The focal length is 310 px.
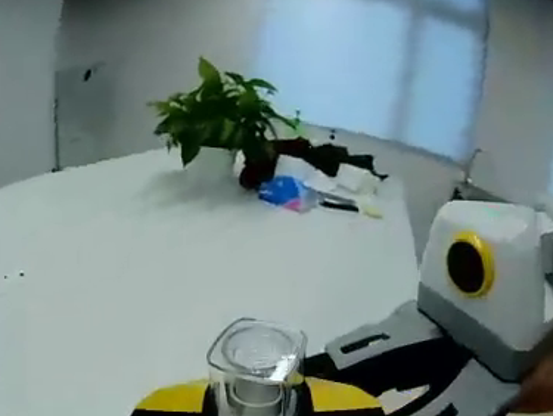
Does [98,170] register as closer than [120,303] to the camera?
No

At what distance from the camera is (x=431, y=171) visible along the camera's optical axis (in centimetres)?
190.9

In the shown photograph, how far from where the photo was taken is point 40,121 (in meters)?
2.104

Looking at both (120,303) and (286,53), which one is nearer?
(120,303)

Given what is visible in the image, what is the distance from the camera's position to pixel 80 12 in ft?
7.563

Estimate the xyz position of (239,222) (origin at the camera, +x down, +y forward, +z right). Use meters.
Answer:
(0.031, 0.695, -0.082)

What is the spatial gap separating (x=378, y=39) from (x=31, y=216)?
2097mm

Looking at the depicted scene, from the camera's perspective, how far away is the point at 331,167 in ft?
4.034

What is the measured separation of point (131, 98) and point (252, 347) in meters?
2.783

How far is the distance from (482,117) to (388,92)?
674mm

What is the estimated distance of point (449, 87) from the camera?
1732mm

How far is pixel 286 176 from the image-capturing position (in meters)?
0.850

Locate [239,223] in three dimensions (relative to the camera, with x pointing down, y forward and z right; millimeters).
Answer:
(34, 681, -80)

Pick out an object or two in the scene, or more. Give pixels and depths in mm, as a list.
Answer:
- white table (84, 285): 384 mm

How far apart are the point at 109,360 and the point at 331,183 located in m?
0.904

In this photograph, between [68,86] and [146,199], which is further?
[68,86]

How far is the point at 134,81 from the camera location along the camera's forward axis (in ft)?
7.654

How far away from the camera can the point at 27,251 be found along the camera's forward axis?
16.91 inches
